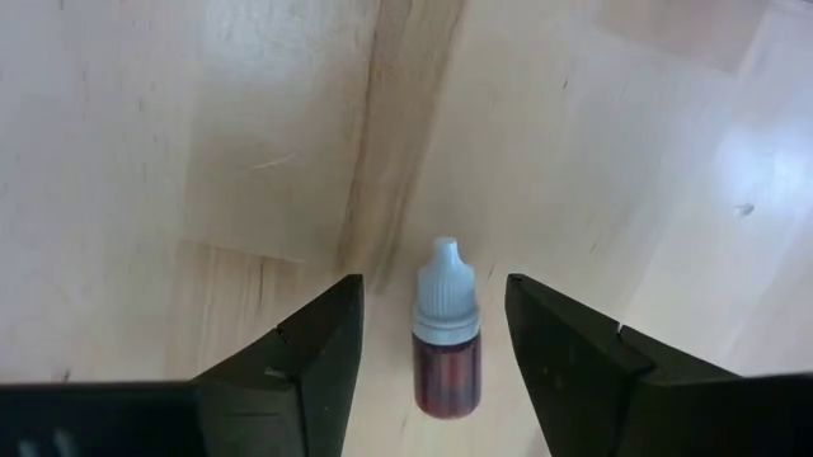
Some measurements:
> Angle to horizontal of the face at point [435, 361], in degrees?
21 degrees
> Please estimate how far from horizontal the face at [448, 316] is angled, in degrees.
24 degrees
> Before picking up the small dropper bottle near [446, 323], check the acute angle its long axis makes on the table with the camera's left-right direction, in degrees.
89 degrees
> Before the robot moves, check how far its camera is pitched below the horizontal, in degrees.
71 degrees
